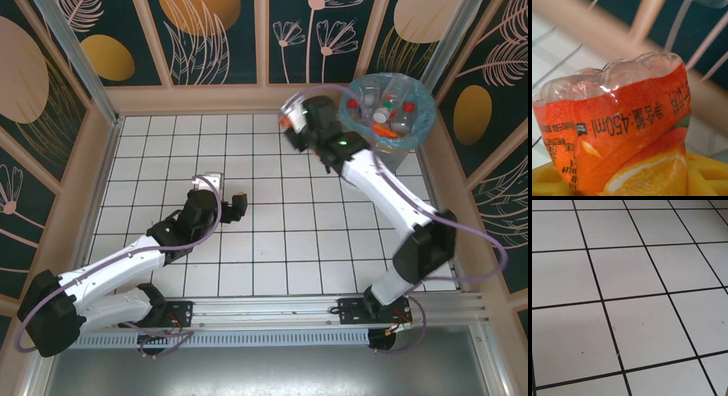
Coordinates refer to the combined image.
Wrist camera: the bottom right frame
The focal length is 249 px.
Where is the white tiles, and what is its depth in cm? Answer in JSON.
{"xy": [557, 338], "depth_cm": 29.4}
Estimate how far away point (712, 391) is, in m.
0.285
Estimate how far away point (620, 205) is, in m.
0.472
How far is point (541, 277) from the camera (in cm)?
34.3
